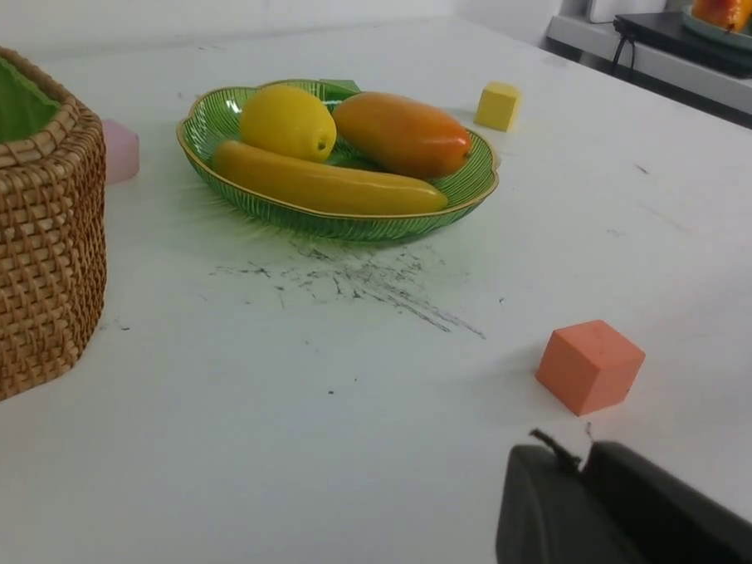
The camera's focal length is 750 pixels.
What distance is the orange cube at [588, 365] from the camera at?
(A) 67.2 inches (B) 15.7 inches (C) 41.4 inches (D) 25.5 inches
B
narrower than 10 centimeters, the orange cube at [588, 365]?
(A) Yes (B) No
A
